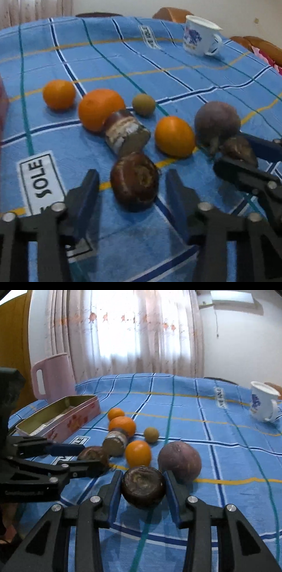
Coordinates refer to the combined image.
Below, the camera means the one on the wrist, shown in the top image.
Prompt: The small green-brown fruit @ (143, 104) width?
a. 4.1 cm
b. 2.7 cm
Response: b. 2.7 cm

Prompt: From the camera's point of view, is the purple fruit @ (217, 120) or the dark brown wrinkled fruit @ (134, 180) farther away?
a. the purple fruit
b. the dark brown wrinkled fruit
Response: a. the purple fruit

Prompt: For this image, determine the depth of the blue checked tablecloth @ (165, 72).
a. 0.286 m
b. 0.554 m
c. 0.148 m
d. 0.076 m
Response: a. 0.286 m

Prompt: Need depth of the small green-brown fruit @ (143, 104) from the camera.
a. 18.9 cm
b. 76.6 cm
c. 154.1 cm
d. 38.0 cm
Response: a. 18.9 cm

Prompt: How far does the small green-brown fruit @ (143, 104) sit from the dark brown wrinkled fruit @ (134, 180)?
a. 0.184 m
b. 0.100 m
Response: b. 0.100 m

